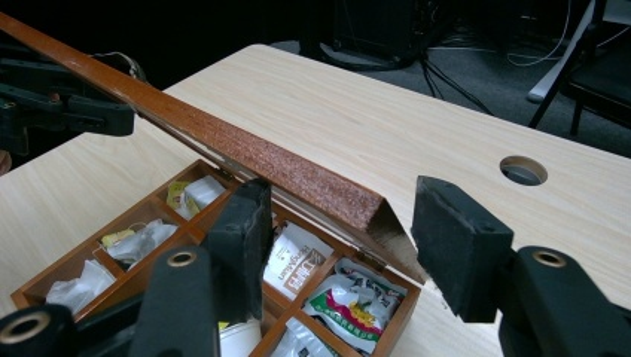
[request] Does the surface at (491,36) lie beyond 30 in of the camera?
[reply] yes
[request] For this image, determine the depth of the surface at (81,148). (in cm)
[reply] 47.1 cm
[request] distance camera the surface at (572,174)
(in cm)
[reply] 35.6 cm
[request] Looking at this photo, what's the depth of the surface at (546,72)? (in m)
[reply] 1.674 m
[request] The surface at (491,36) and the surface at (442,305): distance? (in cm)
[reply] 186.9 cm
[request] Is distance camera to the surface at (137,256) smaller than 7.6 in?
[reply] no
